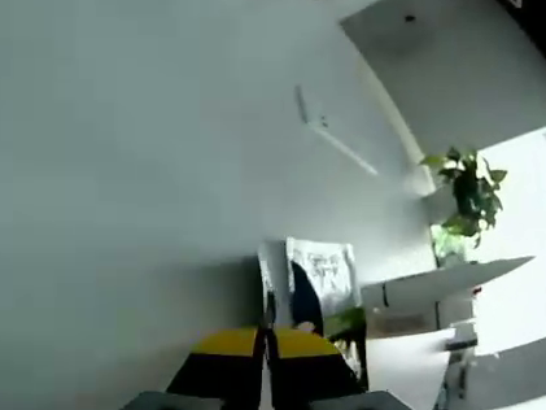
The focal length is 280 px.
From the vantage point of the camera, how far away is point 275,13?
1.085 ft

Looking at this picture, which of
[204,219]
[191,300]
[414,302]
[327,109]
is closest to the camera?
[191,300]

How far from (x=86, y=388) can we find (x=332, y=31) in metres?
0.79

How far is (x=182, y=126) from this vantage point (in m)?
0.15

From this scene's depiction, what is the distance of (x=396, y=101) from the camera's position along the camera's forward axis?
96.24 inches

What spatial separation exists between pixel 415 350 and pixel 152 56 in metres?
0.55

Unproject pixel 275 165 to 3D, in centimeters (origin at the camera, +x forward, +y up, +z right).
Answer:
(21.0, 3.0, 0.2)

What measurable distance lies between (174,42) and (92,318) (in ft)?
0.58

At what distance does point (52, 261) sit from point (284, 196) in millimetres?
160

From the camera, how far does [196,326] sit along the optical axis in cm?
11.9

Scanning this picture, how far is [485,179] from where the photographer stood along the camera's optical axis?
80.1 cm

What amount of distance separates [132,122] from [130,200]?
0.04 m

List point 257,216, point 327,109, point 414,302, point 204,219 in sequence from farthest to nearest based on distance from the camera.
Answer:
point 327,109 > point 414,302 > point 257,216 > point 204,219

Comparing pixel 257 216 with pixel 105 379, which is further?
pixel 257 216

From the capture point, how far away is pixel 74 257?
86 mm

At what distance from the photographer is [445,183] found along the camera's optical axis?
0.96 meters

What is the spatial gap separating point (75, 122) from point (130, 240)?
0.199 feet

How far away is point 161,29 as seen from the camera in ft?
0.50

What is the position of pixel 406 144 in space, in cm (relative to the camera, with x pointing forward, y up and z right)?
(98.0, 23.7, 52.8)

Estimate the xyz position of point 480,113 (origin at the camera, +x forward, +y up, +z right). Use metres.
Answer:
(1.897, 0.833, 1.913)

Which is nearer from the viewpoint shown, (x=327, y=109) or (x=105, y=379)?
(x=105, y=379)

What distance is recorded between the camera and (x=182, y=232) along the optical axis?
0.13 m

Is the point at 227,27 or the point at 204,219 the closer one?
the point at 204,219
